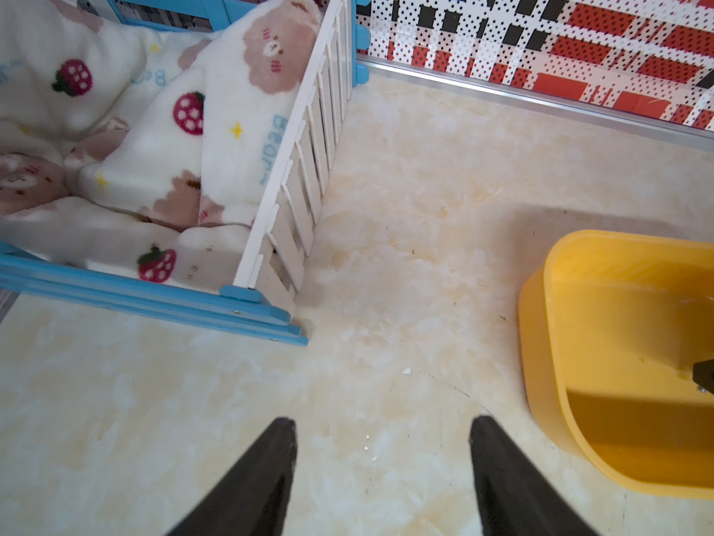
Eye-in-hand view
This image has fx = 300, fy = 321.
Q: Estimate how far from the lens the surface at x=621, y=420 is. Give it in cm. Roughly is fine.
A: 23 cm.
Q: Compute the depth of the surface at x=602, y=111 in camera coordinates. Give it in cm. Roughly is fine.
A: 38 cm.
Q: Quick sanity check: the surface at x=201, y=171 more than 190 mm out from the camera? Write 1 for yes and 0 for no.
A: 1
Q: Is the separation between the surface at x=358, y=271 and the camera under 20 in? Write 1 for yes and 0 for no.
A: 1
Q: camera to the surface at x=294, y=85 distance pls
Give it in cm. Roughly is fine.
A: 23 cm.
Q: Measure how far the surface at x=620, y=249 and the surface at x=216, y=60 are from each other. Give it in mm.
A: 355 mm.
